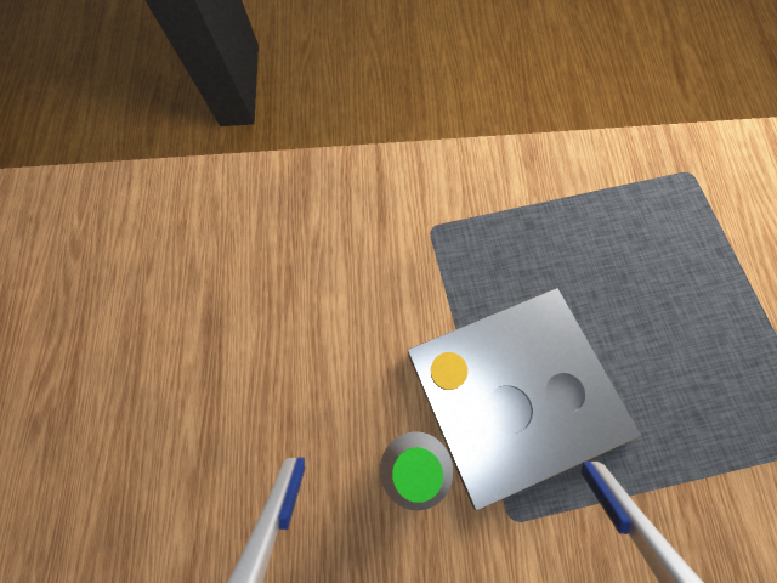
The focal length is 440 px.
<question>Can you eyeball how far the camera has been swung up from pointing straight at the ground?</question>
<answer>18°.</answer>
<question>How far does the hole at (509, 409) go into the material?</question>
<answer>6 millimeters.</answer>
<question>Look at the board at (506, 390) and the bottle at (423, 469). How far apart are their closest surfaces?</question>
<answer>6 millimeters.</answer>
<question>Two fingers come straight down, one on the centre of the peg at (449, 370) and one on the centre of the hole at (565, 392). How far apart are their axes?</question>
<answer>97 millimeters.</answer>
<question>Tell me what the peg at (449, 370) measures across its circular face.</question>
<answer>31 millimeters.</answer>
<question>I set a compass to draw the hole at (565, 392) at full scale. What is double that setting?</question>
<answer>32 millimeters.</answer>
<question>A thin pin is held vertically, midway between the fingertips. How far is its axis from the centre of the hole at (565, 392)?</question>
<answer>129 millimeters.</answer>
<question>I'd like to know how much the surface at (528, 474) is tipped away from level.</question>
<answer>0°.</answer>
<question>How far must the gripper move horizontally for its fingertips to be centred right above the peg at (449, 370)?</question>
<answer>65 millimeters.</answer>
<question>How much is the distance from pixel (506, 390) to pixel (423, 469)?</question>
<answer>136 millimeters.</answer>
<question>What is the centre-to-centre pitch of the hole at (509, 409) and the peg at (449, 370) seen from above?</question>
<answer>57 millimeters.</answer>
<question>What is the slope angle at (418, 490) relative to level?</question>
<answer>0°.</answer>
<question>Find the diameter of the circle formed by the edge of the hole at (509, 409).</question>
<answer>39 millimeters.</answer>
